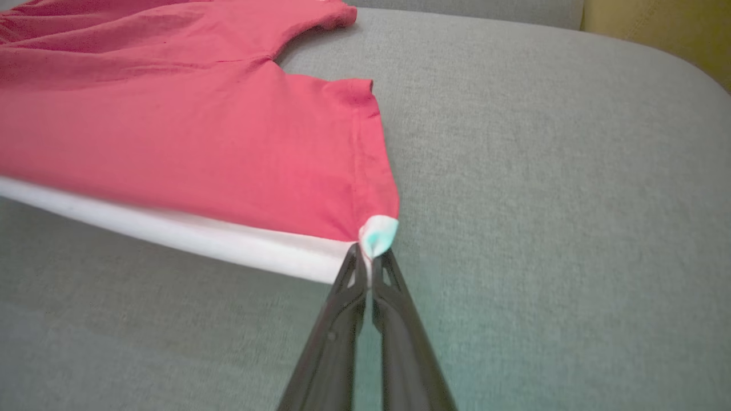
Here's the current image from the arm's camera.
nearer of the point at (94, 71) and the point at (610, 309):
the point at (610, 309)
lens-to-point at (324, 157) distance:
0.167 metres
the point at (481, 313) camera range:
0.151 metres
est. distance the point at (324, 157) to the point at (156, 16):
0.227 metres
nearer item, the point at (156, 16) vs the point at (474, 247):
the point at (474, 247)
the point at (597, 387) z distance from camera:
0.138 metres
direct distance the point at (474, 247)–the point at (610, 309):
0.080 metres
